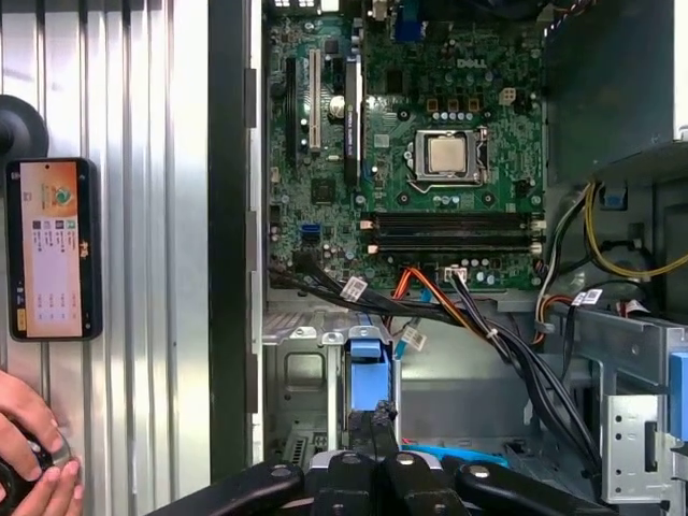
Question: I'd like the real length of the phone, please. Use a full sentence.
Answer: The real-world length of the phone comes to approximately 16.5 cm.

Question: Tell me how wide the phone is. Tell me briefly.
Answer: The width across the phone works out to 8.2 cm.

Question: How far does the disk lie from the point of view of this shot? Tell me briefly.
Answer: The disk sits 23.8 cm from the camera.

Question: how far apart the disk seen at column 367, row 393 and the phone seen at column 51, row 247
Use a full sentence.
Answer: Going straight from the disk to the phone covers 32.6 cm.

